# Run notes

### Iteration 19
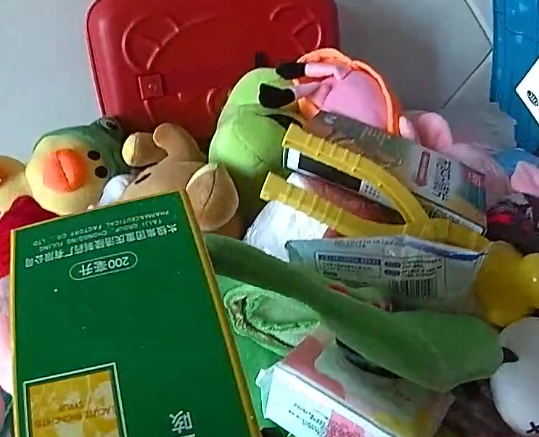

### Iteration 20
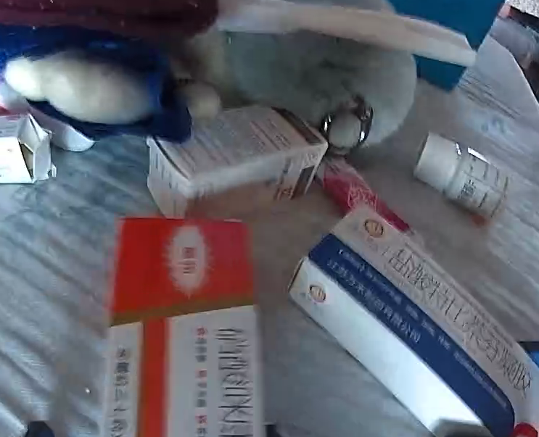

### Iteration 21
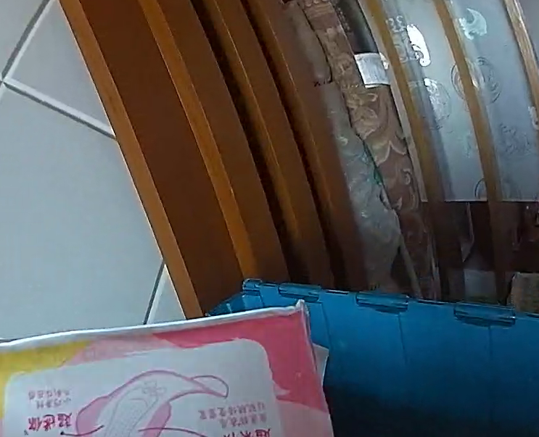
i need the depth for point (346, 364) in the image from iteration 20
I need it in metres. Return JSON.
{"value_m": 0.137}
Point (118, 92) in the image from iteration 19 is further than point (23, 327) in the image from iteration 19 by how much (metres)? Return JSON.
{"value_m": 0.378}
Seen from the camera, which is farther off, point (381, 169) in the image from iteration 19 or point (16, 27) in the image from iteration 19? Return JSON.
{"value": "point (16, 27) in the image from iteration 19"}
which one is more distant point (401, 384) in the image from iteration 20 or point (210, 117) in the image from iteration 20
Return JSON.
{"value": "point (210, 117) in the image from iteration 20"}
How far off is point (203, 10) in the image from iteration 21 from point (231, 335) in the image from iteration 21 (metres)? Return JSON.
{"value_m": 0.865}
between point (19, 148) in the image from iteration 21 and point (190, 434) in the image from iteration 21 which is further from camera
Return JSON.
{"value": "point (19, 148) in the image from iteration 21"}
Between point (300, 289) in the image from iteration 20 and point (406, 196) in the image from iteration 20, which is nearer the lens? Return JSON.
{"value": "point (300, 289) in the image from iteration 20"}
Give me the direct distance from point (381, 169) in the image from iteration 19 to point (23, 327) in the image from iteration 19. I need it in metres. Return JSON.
{"value_m": 0.226}
